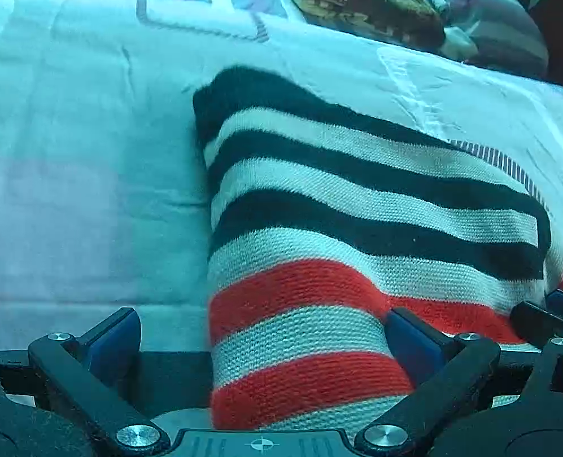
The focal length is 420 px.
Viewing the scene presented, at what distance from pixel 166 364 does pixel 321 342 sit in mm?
65

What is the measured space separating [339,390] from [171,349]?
0.237ft

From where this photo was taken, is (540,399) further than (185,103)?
No

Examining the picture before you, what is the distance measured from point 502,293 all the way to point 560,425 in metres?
0.14

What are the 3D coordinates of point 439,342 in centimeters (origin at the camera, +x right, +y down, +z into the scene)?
(4.3, 3.1, 10.6)

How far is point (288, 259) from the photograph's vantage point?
13.8cm

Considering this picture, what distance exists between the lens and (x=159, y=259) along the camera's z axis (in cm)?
17.4

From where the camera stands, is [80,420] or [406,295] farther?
[406,295]

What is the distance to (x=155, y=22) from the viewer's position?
268 mm

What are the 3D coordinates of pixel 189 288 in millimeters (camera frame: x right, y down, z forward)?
(-38, 25, 172)

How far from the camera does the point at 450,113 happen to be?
1.081 ft

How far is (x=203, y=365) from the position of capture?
15.5cm

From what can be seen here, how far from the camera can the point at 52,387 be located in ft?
0.24

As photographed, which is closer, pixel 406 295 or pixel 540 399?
pixel 540 399

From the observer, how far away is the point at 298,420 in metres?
0.11

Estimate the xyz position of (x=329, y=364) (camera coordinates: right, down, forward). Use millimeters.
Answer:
(14, 39, 117)

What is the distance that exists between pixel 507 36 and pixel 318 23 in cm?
67.8

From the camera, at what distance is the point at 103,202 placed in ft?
0.58

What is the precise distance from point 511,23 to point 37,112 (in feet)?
4.83

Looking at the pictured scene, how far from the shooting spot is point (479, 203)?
0.20 m

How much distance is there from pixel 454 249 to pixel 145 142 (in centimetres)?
16.0

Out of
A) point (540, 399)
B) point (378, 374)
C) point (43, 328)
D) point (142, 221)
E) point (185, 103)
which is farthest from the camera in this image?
point (185, 103)

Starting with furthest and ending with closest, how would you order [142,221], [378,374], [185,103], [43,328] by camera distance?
[185,103], [142,221], [43,328], [378,374]
